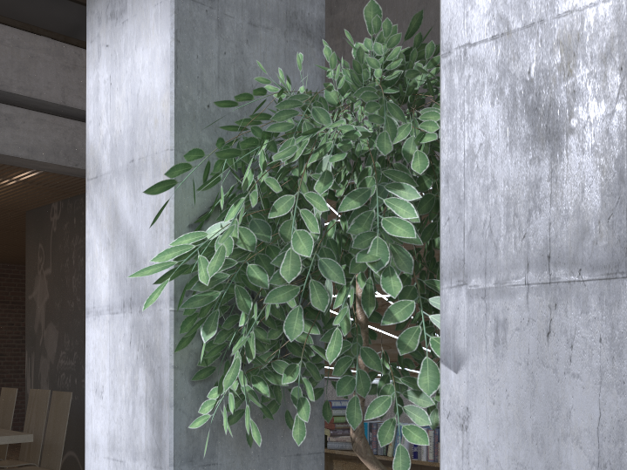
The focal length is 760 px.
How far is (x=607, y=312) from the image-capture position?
101 cm

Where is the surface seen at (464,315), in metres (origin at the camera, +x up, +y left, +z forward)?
(-0.12, -0.23, 1.16)

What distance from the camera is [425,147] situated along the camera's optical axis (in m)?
1.52

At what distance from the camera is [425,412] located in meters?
1.29

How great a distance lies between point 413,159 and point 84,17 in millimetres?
7022

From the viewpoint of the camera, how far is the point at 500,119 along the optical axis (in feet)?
3.81

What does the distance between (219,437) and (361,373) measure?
1.90 feet

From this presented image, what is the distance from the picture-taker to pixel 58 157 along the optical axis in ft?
23.6

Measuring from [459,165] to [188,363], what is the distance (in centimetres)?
84

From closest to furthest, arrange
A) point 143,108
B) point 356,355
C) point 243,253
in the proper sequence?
point 356,355
point 243,253
point 143,108

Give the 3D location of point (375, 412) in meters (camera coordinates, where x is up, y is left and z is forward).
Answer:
(-0.32, -0.11, 1.35)

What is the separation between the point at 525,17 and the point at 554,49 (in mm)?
73

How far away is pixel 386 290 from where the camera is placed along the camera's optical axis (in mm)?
1259

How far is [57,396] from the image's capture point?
6449 mm

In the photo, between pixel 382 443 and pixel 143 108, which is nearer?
pixel 382 443

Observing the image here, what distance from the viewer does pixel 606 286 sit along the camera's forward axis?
3.32ft

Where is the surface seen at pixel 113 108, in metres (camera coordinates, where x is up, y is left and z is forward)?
(0.31, 0.50, 1.99)

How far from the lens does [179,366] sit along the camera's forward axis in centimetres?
172

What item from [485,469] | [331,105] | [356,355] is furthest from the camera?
[331,105]

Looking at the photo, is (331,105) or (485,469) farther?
(331,105)

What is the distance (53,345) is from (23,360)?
21.5ft

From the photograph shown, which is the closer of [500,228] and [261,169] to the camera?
[500,228]

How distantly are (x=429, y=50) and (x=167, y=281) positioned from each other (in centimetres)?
68
